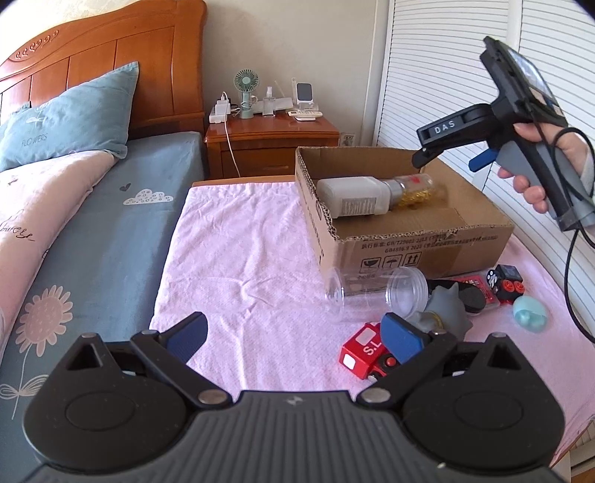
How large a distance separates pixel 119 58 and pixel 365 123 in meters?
1.23

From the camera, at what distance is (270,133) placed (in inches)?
35.24

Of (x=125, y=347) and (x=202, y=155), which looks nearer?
(x=125, y=347)

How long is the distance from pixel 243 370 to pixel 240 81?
3.506 ft

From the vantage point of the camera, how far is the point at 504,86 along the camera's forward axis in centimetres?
17.3

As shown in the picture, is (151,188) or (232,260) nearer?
(232,260)

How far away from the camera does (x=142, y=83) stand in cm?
82.8

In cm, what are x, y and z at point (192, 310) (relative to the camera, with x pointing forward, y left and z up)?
(26.8, 10.5, -6.3)

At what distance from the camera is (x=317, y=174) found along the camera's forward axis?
454mm

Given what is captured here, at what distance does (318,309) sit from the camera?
0.904 feet

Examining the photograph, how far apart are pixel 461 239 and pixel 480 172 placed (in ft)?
1.83

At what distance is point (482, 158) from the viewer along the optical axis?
0.29 m

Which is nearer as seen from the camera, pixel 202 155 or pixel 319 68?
pixel 202 155

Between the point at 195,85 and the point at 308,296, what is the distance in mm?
990

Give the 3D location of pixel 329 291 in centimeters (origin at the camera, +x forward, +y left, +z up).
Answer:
(28.1, -3.7, -4.3)

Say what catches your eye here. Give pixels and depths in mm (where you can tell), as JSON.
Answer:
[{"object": "white container", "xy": [353, 196], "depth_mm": 338}, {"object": "black-and-red toy", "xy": [505, 282], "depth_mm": 264}, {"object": "box", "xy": [409, 249], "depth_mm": 257}, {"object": "red toy truck", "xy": [364, 351], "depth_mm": 210}, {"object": "grey spiky toy", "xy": [442, 312], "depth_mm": 224}, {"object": "clear empty jar", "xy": [376, 293]}]

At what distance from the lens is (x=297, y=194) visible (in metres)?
0.45

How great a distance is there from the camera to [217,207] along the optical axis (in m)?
0.41
